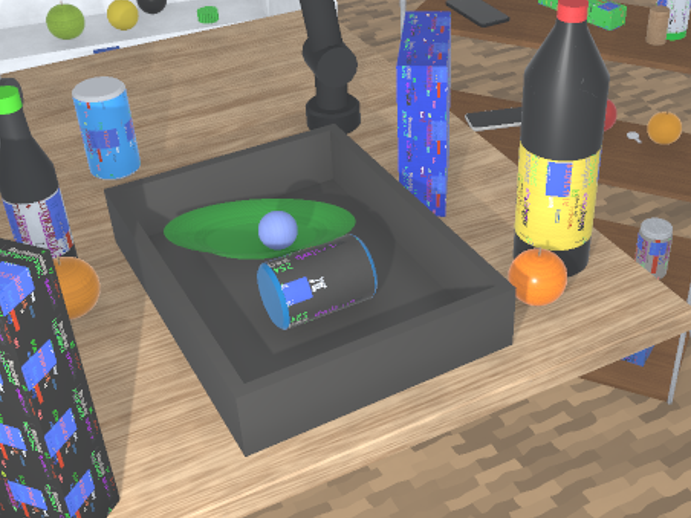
Say the depth of the can at (x=106, y=127). No need to be exact. Don't use digits.
One hundred twenty-seven centimetres.

I'm trying to figure out if the point at (x=74, y=420) or the point at (x=254, y=148) is closer to the camera. Which?
The point at (x=74, y=420).

Looking at this photo, what's the depth of the bottle at (x=561, y=139)? No need to be exact. Don't use digits.
One hundred centimetres.

Which of the point at (x=378, y=249) and the point at (x=352, y=414) is the camera farther from?
The point at (x=378, y=249).

How distant is the bottle at (x=561, y=139) from the ball at (x=277, y=229)? No need to be exact. Don't use digits.
Thirty-one centimetres.

For the log: distance between the point at (x=84, y=306) and the point at (x=74, y=420)? No need to be exact. Don't use digits.
Twenty-nine centimetres.

Camera-to-ball at (x=277, y=229) range? No need to be exact. Don't use digits.
One hundred six centimetres.

